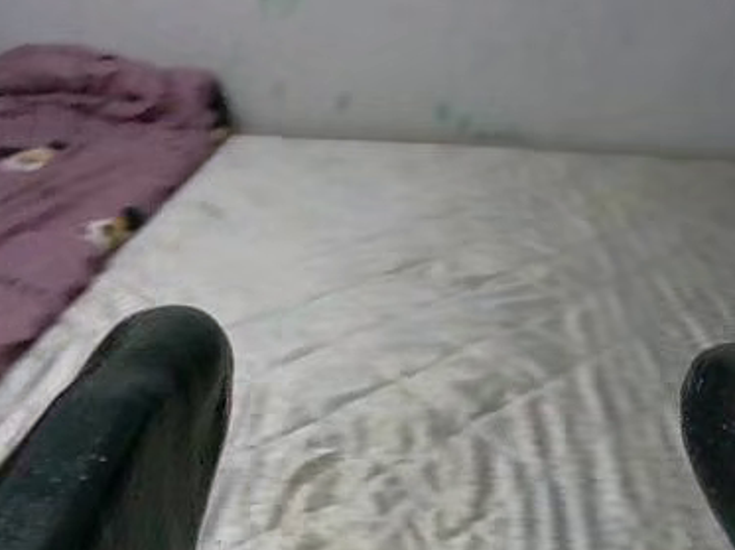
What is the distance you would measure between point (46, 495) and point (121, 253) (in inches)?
40.30

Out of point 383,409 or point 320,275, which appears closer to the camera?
point 383,409

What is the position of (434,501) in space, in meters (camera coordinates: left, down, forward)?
(-0.054, 0.184, 0.638)

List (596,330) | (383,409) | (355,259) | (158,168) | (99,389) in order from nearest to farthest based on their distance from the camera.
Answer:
(99,389) < (383,409) < (596,330) < (355,259) < (158,168)

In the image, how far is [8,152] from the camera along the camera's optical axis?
1.295 metres

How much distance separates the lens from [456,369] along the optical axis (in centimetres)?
81.0

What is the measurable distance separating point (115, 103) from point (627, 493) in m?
1.111

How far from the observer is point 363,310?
91.4 centimetres

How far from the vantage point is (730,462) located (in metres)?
0.091

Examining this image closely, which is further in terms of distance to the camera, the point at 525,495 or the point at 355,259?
the point at 355,259

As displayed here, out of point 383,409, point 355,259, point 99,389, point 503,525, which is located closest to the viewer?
point 99,389

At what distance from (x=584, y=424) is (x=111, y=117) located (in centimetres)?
101.6

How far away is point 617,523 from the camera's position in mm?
615

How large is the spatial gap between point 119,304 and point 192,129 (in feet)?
1.778

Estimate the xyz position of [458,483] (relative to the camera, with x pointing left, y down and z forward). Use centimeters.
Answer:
(-7.5, 17.4, 65.5)

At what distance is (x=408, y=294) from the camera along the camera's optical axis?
94.9 cm

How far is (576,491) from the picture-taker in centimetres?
64.7

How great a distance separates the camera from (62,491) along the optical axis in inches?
2.48

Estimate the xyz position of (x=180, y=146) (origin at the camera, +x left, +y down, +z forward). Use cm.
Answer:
(30.2, -20.5, 132.5)

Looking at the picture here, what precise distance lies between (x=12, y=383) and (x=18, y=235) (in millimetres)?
299

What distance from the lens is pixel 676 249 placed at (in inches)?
42.66

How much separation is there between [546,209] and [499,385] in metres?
0.490

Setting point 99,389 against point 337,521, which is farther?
point 337,521
